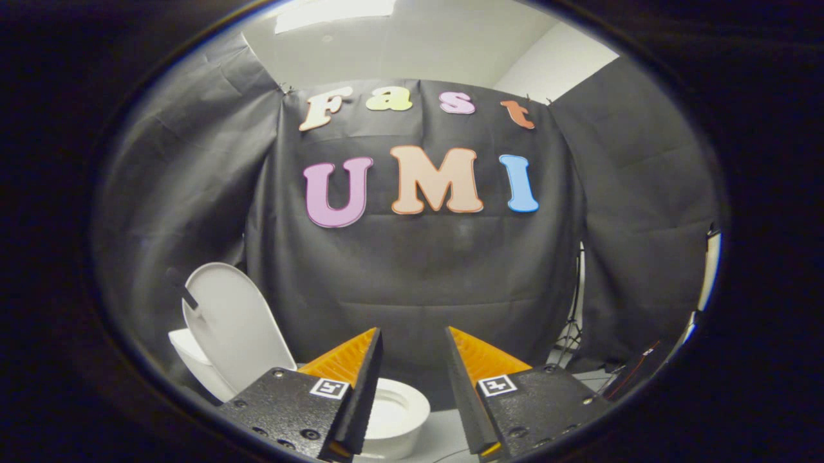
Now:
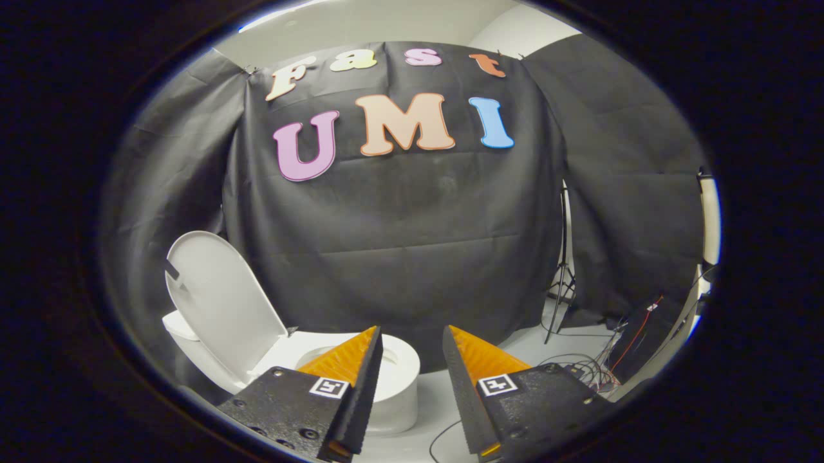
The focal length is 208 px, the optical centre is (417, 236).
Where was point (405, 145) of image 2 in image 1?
[436, 206]
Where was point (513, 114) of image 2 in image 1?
[539, 172]
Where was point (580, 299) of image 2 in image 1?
[584, 350]
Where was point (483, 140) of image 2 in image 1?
[509, 203]
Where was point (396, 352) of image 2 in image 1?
[405, 395]
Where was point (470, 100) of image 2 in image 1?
[500, 158]
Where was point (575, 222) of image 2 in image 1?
[587, 280]
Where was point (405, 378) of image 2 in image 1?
[413, 422]
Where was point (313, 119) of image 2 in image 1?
[346, 163]
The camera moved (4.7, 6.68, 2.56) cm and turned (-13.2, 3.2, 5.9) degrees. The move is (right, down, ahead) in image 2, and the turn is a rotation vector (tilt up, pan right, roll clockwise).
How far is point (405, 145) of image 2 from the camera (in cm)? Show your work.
In image 1: (436, 206)
Lens distortion: too large to triangulate
Estimated depth ≈ 65.5 cm
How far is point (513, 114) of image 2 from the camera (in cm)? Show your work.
In image 1: (539, 172)
Lens distortion: too large to triangulate
Estimated depth ≈ 70.1 cm
